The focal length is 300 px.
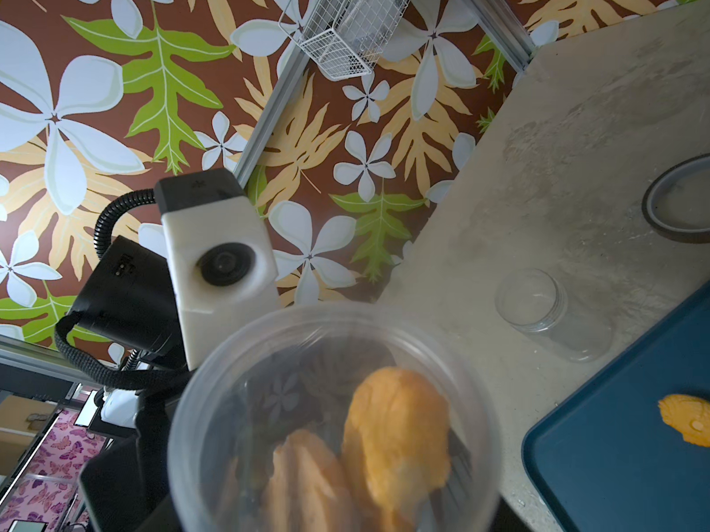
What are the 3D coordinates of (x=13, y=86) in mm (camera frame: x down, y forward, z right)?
(-260, 415, -532)

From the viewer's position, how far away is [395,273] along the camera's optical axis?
72.8 centimetres

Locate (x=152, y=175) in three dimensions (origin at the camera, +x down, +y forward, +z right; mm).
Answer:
(-158, 524, -378)

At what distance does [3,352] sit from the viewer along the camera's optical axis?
514 millimetres

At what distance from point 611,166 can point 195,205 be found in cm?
53.7

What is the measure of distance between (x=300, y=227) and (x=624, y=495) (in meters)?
0.59

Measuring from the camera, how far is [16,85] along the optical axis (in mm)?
416

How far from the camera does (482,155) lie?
0.66m

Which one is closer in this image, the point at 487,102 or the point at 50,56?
the point at 50,56

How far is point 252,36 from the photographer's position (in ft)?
1.67

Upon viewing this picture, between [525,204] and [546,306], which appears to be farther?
[525,204]

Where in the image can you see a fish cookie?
[706, 428]

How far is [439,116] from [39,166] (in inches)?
30.57

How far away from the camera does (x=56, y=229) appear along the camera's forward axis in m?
0.50

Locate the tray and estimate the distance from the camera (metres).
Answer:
[618, 460], 0.315 metres

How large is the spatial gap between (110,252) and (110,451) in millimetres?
100

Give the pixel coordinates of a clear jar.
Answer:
[536, 308]

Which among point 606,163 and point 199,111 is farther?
point 199,111

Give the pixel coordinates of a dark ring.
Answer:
[702, 202]

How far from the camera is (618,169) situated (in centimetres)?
43.0

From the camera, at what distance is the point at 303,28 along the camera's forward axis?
1.741ft
